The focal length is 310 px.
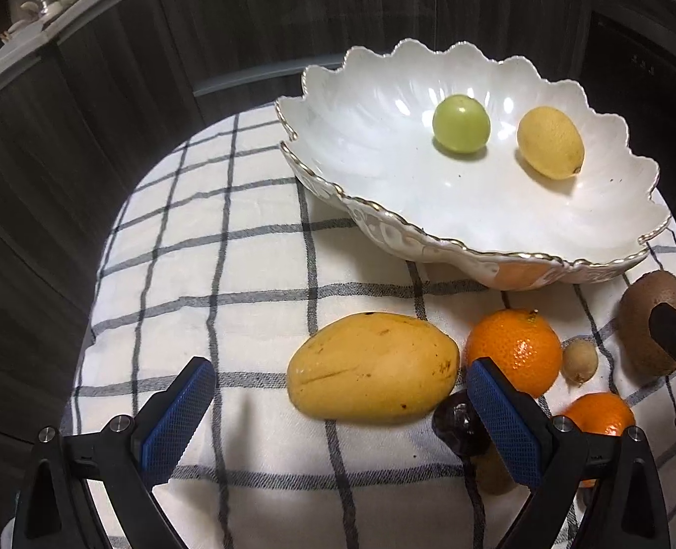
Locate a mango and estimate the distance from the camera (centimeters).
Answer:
(373, 366), 11.6 centimeters

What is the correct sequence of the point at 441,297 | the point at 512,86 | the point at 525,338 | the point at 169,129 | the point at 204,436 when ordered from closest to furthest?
the point at 525,338 < the point at 204,436 < the point at 441,297 < the point at 512,86 < the point at 169,129

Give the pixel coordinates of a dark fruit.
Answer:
(459, 425)

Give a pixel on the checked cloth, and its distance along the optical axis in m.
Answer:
(245, 243), 0.203 m

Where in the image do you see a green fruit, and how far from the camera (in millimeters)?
(460, 123), 197 millimeters

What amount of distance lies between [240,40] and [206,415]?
722 millimetres

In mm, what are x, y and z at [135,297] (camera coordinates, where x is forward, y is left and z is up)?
(187, 148, -17)

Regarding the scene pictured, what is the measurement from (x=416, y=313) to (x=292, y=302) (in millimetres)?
70

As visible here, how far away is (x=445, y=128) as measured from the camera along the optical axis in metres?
0.20

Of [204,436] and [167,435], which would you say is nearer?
[167,435]

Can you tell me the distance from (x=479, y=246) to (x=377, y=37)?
0.61m

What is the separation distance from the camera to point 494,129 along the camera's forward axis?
0.24m

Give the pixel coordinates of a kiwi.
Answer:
(639, 328)

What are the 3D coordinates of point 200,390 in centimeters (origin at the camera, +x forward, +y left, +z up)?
(9.2, 4.7, -4.0)

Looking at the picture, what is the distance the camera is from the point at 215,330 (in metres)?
0.17

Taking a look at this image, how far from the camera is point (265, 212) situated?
218mm

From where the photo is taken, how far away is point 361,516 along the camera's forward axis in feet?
0.35

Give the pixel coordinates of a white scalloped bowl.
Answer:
(374, 174)

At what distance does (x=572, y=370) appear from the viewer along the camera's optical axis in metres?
0.12

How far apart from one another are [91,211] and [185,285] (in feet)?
2.72

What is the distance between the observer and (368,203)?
11.1 centimetres

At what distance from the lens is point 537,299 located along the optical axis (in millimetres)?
157

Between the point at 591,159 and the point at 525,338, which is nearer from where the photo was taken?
the point at 525,338
